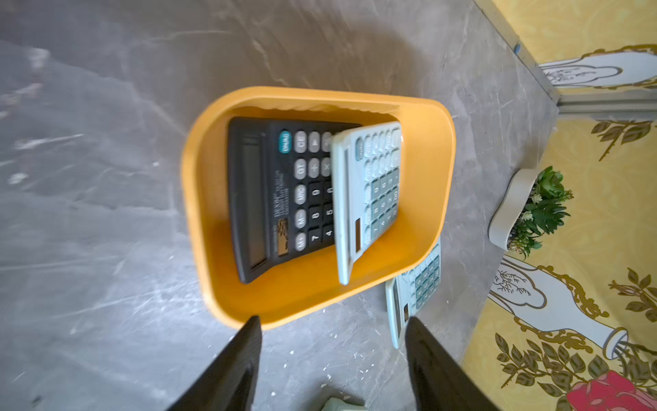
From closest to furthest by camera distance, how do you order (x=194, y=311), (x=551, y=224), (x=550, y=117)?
(x=194, y=311)
(x=551, y=224)
(x=550, y=117)

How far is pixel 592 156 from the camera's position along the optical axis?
1.667 feet

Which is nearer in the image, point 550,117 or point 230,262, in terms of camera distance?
point 230,262

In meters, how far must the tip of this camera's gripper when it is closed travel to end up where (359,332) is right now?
0.291

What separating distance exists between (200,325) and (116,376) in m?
0.068

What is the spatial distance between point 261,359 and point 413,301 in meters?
0.229

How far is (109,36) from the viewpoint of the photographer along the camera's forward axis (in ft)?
0.468

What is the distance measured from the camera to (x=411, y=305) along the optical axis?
1.172 feet

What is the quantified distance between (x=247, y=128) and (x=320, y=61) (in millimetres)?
104

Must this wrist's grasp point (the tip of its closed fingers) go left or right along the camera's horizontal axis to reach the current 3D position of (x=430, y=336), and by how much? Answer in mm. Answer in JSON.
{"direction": "right", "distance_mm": 35}

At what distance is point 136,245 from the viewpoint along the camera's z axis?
0.582 ft

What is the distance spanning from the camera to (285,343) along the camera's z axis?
0.280m

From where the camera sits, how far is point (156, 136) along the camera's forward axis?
16.7cm

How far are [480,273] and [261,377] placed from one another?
0.486 metres

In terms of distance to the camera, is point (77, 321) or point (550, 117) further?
point (550, 117)

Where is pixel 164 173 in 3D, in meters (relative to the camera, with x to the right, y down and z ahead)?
(-0.126, -0.019, 0.175)

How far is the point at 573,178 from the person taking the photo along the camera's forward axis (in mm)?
528

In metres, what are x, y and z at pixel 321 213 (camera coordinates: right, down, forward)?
(-0.008, 0.013, 0.224)

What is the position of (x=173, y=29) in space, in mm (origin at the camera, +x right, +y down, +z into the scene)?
(-107, -109, 156)

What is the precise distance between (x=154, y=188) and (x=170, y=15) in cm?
11.3

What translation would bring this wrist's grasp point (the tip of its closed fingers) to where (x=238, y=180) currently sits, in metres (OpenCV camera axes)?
(-0.063, -0.063, 0.064)

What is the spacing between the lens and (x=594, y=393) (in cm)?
46.7

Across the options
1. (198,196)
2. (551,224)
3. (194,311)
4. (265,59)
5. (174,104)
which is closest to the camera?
(198,196)

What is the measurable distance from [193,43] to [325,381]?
1.326 feet

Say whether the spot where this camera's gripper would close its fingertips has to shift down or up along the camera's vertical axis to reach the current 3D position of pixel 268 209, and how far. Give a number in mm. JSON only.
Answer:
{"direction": "up", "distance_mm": 43}

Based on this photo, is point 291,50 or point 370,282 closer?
point 291,50

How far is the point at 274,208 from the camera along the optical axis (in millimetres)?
192
